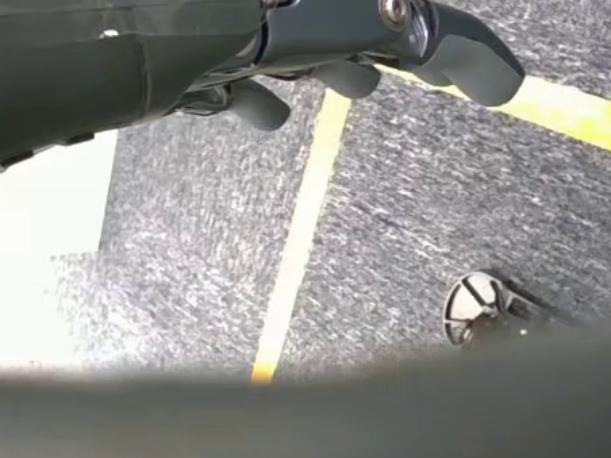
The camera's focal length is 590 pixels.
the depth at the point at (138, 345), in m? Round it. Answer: About 1.01 m
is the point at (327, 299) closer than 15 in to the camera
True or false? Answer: False
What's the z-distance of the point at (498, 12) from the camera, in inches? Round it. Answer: About 22 in
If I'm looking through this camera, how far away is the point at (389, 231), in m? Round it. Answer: About 0.66 m
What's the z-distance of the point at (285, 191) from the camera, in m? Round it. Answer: About 0.75 m
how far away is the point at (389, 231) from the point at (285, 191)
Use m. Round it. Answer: About 0.16 m
